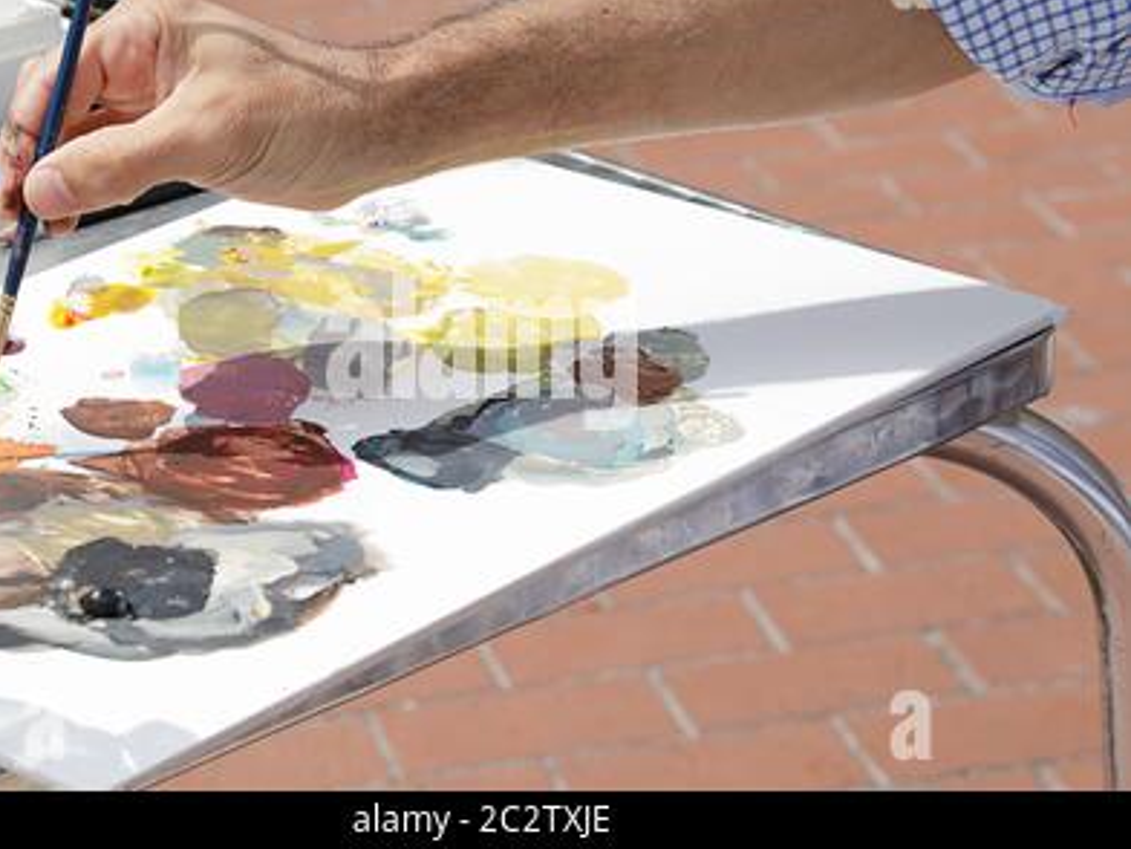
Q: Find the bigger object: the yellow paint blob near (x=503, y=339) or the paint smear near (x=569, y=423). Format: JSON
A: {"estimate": "paint smear"}
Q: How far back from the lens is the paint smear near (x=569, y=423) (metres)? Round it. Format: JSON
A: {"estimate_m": 1.4}
